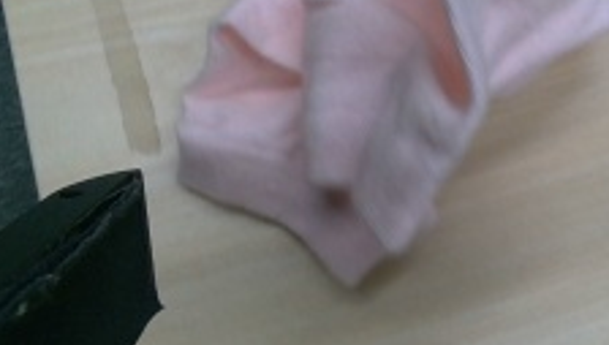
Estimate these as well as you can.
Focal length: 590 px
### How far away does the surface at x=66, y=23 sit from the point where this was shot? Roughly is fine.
about 195 mm

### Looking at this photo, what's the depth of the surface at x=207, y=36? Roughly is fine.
about 190 mm

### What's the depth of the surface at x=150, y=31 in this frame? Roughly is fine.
about 192 mm

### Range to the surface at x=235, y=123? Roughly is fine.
about 174 mm

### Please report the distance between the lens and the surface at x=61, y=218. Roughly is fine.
about 79 mm

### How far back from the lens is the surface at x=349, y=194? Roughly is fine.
about 165 mm

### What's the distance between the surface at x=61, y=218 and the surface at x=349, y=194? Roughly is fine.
about 96 mm

